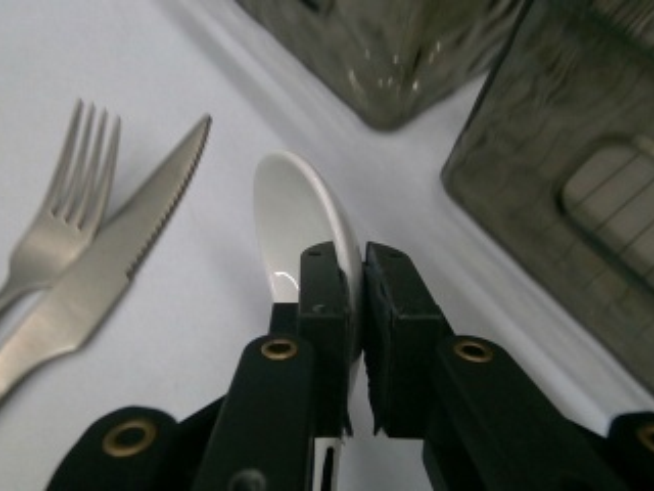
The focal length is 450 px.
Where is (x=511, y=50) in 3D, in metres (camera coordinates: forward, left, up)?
(0.109, -0.044, 0.047)

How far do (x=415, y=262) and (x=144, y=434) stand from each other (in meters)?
0.109

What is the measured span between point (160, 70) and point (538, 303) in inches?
6.71

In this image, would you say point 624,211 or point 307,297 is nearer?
point 307,297

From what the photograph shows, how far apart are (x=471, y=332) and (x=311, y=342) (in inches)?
3.25

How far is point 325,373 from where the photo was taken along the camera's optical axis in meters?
0.072

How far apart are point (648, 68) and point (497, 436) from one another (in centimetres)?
7.8

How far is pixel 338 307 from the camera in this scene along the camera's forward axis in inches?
2.98

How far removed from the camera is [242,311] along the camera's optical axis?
140mm

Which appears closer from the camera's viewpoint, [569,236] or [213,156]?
[569,236]

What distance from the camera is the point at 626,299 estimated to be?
121 mm

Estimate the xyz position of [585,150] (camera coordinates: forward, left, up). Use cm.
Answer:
(10.7, -6.1, 2.2)

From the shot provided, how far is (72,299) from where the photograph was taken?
137mm

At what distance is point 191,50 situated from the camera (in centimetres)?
19.0

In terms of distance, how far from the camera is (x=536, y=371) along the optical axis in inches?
5.36

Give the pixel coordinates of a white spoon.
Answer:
(299, 215)

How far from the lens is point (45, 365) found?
130 millimetres

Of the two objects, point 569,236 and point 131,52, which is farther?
point 131,52

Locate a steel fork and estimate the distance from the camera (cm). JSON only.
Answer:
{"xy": [68, 224], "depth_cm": 14.7}
